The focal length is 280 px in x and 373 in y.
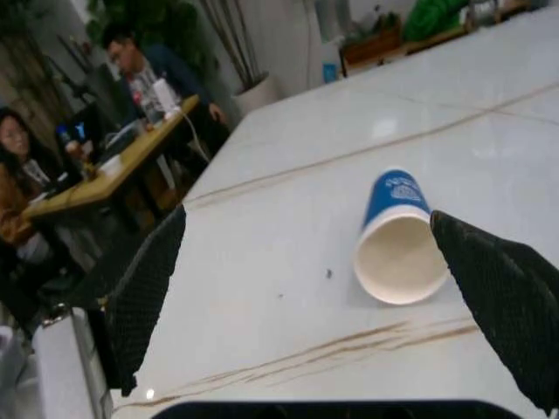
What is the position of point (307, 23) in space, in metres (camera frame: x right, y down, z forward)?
(0.252, -1.159, 2.330)

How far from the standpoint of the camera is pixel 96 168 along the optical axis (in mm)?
1583

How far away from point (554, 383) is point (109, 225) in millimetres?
2394

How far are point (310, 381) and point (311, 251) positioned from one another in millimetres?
152

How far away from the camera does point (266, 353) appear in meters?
0.335

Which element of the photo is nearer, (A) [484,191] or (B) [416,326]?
(B) [416,326]

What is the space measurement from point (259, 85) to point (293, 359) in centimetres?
225.3

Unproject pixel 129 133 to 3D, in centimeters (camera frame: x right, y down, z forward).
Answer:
(-89.4, -35.1, 171.2)

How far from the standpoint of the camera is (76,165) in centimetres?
144.0

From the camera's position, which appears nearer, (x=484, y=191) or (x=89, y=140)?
(x=484, y=191)

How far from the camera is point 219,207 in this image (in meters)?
0.630

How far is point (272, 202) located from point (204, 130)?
1.455 meters

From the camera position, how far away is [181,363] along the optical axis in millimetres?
383

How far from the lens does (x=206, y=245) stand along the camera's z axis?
54.8 centimetres

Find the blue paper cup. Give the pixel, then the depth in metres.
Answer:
[397,236], 0.274 metres

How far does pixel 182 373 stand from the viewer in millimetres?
372

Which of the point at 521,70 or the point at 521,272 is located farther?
the point at 521,70

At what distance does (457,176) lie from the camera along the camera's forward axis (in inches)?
15.12
